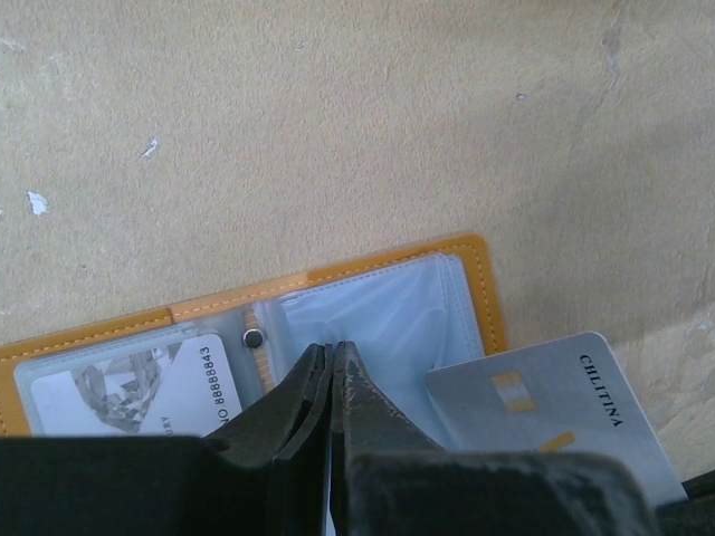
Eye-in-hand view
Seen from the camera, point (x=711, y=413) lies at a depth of 175 millimeters.
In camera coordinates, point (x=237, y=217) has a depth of 148 millimeters.
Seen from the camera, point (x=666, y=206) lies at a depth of 165 millimeters.
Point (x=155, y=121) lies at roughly 143 millimeters from the camera.
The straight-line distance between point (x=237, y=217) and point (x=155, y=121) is 37 millimeters.
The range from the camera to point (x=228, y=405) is 142 millimeters.
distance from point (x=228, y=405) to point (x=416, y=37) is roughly 126 millimeters
